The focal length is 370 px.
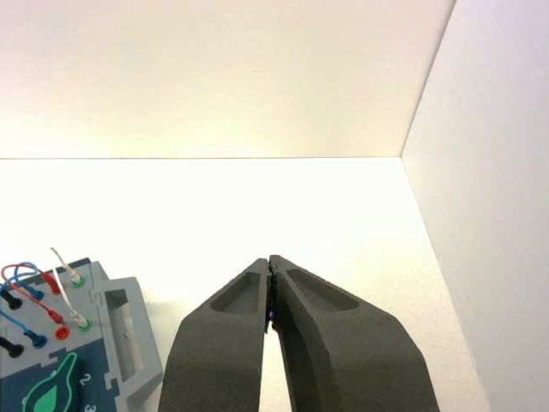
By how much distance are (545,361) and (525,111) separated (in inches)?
8.88

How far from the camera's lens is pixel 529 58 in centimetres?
34.3

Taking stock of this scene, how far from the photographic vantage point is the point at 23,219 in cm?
46.5

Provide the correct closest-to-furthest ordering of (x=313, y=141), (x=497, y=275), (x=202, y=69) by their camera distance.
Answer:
(x=497, y=275) → (x=202, y=69) → (x=313, y=141)

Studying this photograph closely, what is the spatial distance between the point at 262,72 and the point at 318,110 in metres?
0.10

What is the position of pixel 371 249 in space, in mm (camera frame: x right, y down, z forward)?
(121, 54, 468)

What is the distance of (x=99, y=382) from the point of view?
0.33 meters

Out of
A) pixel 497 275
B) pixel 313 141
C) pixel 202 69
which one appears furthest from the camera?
pixel 313 141

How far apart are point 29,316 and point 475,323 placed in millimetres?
487

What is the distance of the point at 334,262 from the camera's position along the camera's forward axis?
45.2cm

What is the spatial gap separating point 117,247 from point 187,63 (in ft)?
0.82

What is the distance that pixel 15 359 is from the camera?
1.112 ft

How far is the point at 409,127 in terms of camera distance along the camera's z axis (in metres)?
0.55

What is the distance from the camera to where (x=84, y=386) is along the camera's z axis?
1.068 feet

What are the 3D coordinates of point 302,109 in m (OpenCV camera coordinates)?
(0.038, -0.135, 0.514)

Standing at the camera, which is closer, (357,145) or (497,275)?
(497,275)

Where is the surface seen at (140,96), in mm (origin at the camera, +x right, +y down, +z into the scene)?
(-182, -149, 482)

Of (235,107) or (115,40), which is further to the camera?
(235,107)

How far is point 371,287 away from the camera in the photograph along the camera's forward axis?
0.43 m

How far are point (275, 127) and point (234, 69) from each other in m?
0.10

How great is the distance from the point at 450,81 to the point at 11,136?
616mm

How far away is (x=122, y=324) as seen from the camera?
1.250 ft

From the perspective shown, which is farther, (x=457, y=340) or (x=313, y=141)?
(x=313, y=141)
